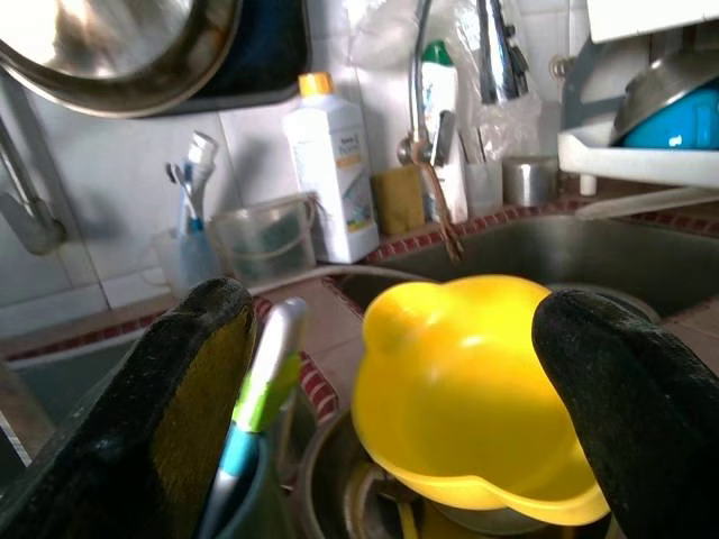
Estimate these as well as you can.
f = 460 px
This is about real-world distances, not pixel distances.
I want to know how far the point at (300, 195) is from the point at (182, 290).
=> 17.9 centimeters
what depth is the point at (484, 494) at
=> 16.4 centimeters
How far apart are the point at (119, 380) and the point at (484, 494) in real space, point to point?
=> 14.5 centimeters
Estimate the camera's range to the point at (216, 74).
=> 50.2 centimeters
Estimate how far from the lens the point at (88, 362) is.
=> 47.8 centimeters
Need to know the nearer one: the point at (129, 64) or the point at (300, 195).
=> The point at (129, 64)
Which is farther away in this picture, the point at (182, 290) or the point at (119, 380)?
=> The point at (182, 290)
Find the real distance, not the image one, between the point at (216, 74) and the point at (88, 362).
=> 34.2 centimeters
